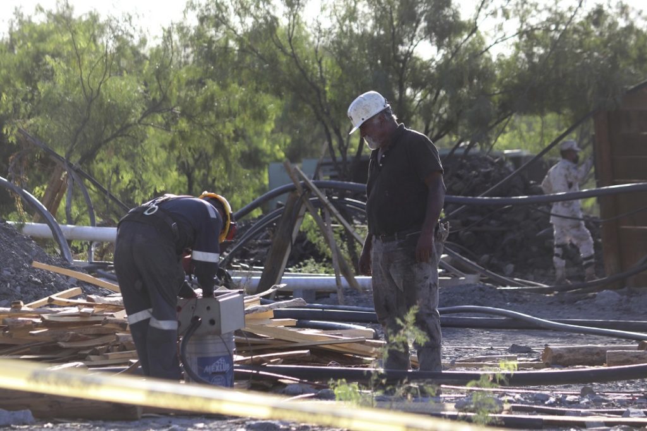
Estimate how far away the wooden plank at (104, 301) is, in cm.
1509.4
